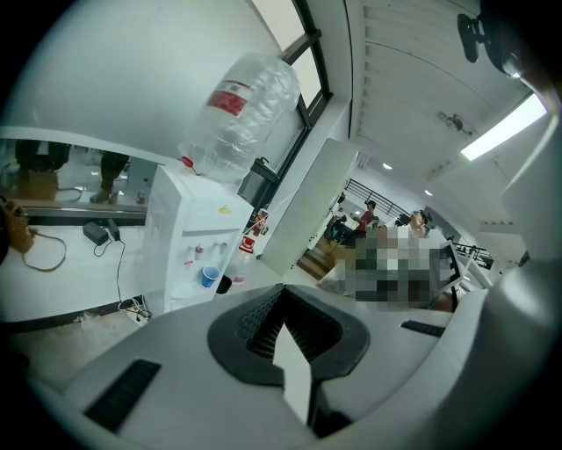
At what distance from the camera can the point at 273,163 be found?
1.51 meters

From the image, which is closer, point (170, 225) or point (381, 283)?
point (381, 283)

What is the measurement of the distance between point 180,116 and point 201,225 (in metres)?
0.75

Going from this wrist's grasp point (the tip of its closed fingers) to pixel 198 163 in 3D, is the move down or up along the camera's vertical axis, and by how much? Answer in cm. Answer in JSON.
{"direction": "up", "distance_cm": 23.9}

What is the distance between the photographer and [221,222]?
1.384 ft

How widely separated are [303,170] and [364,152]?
6.205ft

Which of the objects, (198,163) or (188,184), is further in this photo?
(198,163)

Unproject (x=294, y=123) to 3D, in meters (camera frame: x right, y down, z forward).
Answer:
(0.161, -1.204, 1.353)

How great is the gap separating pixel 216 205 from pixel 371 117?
2889mm

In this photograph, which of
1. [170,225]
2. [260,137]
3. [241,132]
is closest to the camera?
[170,225]

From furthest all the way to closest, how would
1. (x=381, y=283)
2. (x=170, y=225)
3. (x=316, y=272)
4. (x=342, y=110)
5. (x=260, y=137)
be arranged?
(x=316, y=272) → (x=342, y=110) → (x=260, y=137) → (x=170, y=225) → (x=381, y=283)

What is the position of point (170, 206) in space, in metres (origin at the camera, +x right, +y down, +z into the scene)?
(-0.289, -0.048, 0.287)

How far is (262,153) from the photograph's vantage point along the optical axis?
1.26 meters

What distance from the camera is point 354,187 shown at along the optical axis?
7.30 m

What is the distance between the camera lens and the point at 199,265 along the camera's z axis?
484mm

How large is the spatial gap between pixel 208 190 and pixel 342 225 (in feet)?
10.14

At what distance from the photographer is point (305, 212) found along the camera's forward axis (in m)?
1.60

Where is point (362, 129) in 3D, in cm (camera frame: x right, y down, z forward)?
(167.4, -195.9, 213.9)

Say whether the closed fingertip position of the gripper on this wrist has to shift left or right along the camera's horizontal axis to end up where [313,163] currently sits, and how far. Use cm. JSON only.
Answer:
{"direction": "right", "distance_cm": 40.3}

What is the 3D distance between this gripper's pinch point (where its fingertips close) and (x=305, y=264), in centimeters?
232.5

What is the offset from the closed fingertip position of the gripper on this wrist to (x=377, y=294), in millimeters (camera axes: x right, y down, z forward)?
(133, 50, 46)

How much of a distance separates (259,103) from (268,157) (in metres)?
1.14

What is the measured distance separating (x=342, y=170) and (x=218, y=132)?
1.49 metres

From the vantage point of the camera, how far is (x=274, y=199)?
1.74m

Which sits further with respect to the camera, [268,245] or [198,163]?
[268,245]

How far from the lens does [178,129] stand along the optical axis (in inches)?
22.83

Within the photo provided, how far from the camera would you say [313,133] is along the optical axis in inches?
60.63
